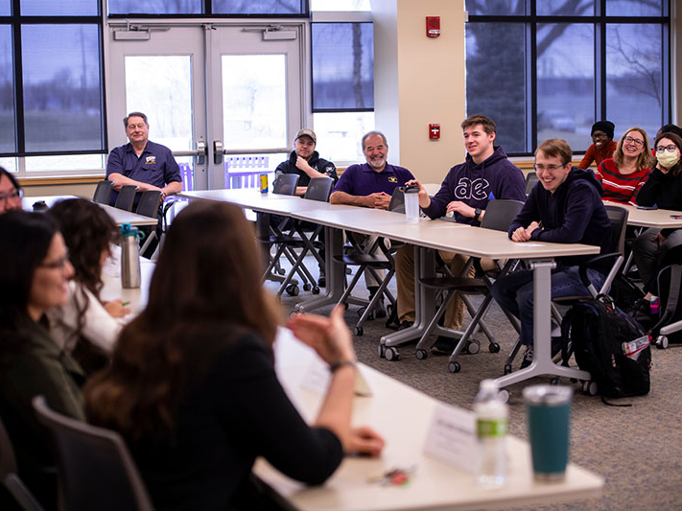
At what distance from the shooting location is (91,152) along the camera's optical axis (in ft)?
31.4

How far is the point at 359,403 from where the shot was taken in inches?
81.4

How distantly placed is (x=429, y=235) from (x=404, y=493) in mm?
3307

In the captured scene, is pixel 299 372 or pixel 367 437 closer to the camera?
pixel 367 437

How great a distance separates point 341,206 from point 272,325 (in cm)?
520

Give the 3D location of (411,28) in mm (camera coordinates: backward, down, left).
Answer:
(-9570, -2429, -748)

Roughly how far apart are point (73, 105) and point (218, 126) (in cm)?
154

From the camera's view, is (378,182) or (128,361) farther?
(378,182)

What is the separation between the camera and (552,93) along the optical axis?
10.9 meters

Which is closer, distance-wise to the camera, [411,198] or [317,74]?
[411,198]

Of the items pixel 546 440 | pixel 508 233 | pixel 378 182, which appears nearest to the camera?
pixel 546 440

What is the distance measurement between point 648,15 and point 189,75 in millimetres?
5634

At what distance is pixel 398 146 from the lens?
9639 millimetres

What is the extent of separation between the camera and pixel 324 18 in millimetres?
9983

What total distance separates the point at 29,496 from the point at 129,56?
325 inches

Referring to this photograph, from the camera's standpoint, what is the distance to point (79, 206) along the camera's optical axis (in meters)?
2.82

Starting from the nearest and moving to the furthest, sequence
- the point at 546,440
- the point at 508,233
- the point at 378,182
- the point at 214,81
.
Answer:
1. the point at 546,440
2. the point at 508,233
3. the point at 378,182
4. the point at 214,81

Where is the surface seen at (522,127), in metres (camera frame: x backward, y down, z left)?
(-10.75, -1.53, -2.17)

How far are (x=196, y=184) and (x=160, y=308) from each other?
8.50 m

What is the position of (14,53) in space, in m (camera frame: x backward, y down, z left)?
(-9.29, -2.11, 3.40)

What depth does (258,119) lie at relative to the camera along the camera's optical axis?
10.0 meters

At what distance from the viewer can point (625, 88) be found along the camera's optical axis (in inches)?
437

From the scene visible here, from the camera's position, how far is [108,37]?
942cm
